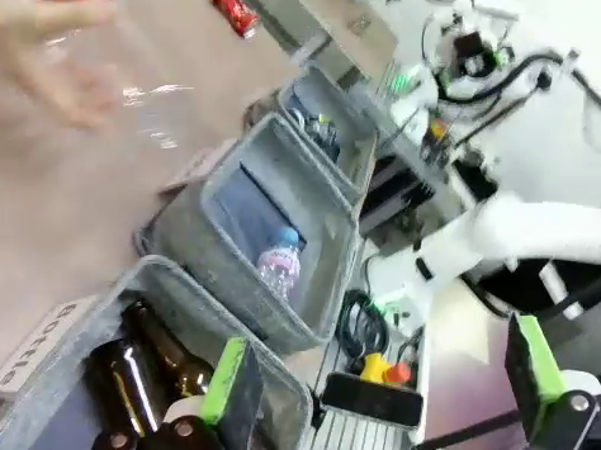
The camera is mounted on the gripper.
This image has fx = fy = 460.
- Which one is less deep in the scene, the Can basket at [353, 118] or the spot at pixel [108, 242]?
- the spot at pixel [108, 242]
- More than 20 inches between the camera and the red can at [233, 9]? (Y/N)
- Y
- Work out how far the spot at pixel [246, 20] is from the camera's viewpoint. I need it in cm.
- 89.9 centimetres
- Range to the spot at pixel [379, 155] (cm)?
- 201.7 centimetres
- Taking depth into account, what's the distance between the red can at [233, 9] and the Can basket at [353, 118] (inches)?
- 13.8 inches
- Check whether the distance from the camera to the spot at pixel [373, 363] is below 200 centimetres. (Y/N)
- Y
